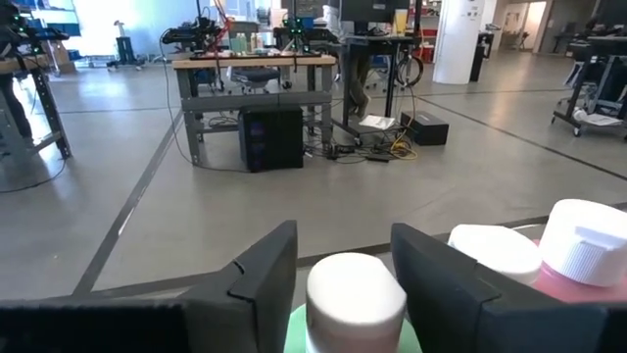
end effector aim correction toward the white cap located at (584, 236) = 8.5 centimetres right, then 0.2 centimetres down
